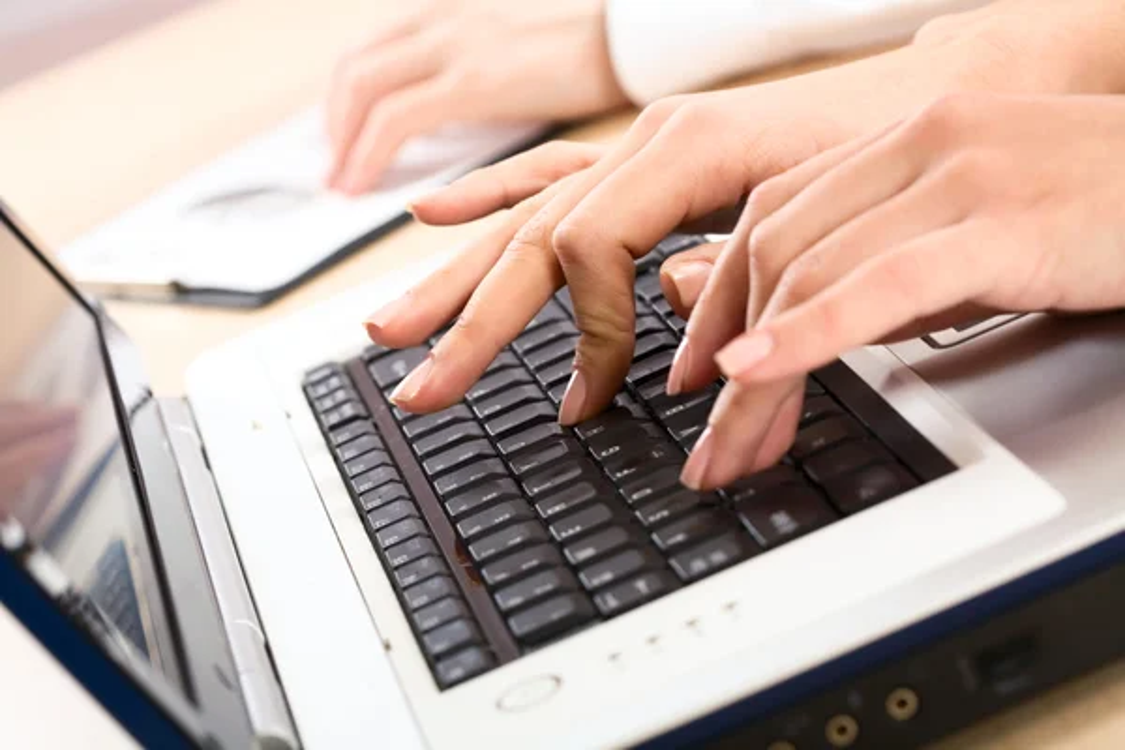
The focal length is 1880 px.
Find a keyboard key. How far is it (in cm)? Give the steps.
Location: (784, 514)
Edge pixels: (743, 522), (829, 507)
Apparent size = √((829 − 743)² + (522 − 507)²) = 87 px
Actual size ≈ 1.8 cm
Depth = focal length × actual size ÷ apparent size = 1880 × 1.8 ÷ 87 = 38.9 cm
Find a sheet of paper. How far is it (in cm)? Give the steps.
Location: (270, 210)
Edge pixels: (68, 267), (544, 128)
Apparent size = √((544 − 68)² + (267 − 128)²) = 496 px
Actual size ≈ 17.3 cm
Depth = focal length × actual size ÷ apparent size = 1880 × 17.3 ÷ 496 = 65.6 cm
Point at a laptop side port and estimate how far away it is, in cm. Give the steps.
Location: (1007, 664)
Edge pixels: (979, 681), (1039, 645)
Apparent size = √((1039 − 979)² + (681 − 645)²) = 70 px
Actual size ≈ 1.4 cm
Depth = focal length × actual size ÷ apparent size = 1880 × 1.4 ÷ 70 = 37.6 cm
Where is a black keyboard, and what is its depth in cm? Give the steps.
Location: (585, 488)
Edge pixels: (360, 505), (940, 454)
Apparent size = √((940 − 360)² + (505 − 454)²) = 582 px
Actual size ≈ 13.0 cm
Depth = focal length × actual size ÷ apparent size = 1880 × 13.0 ÷ 582 = 42.0 cm
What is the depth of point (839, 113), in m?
0.487
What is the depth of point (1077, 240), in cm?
40.1
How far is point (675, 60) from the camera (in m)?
0.652
